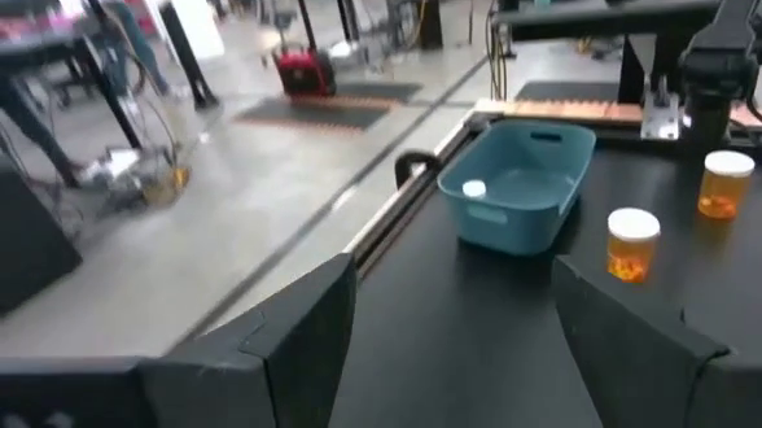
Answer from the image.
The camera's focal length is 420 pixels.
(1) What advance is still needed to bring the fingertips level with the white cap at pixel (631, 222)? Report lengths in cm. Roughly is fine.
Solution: approximately 28 centimeters
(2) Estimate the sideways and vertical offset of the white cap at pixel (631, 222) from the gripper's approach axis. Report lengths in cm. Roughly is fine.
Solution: 20 centimeters right / 10 centimeters down
